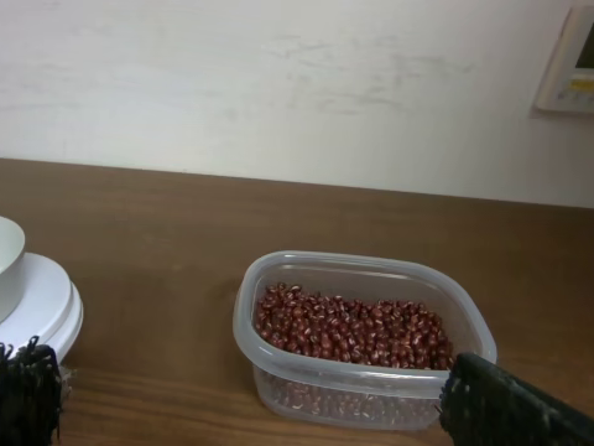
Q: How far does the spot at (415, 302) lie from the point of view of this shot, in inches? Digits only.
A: 12.6
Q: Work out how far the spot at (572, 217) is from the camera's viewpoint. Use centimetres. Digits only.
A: 61.9
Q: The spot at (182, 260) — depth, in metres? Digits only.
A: 0.418
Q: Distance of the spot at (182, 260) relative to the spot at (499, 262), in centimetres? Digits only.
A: 36.1
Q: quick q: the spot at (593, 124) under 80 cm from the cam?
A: yep
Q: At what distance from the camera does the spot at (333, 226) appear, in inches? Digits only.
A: 20.5
